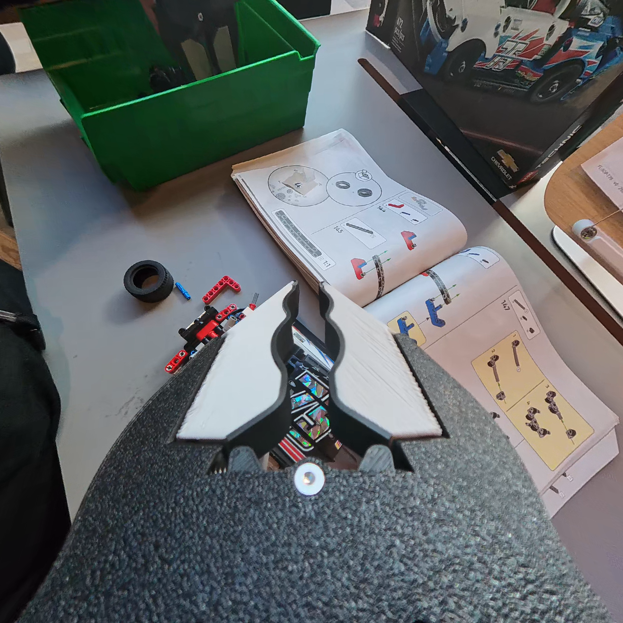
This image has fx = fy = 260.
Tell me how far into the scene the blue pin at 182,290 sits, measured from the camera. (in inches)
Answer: 11.5 in
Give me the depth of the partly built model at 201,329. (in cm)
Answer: 25.4 cm
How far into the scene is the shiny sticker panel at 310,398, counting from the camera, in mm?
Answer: 198 mm
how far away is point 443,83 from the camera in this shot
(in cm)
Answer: 43.3 cm
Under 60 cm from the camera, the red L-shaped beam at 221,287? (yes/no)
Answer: yes
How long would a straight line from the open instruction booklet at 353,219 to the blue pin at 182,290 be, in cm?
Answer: 21.4 cm
